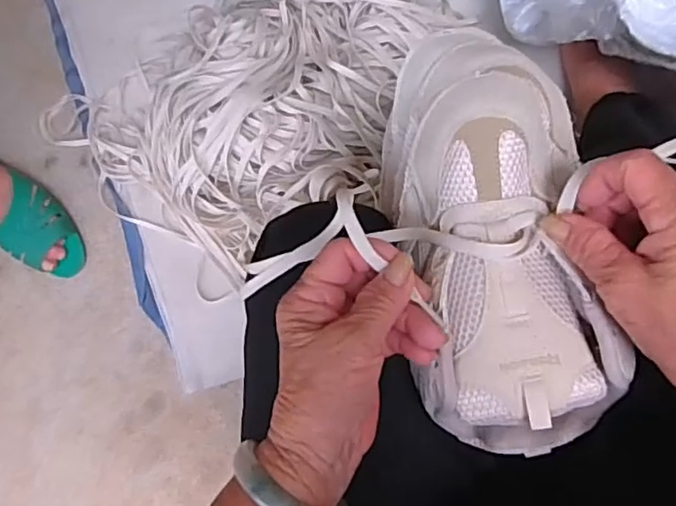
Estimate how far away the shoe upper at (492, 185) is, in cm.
35.1
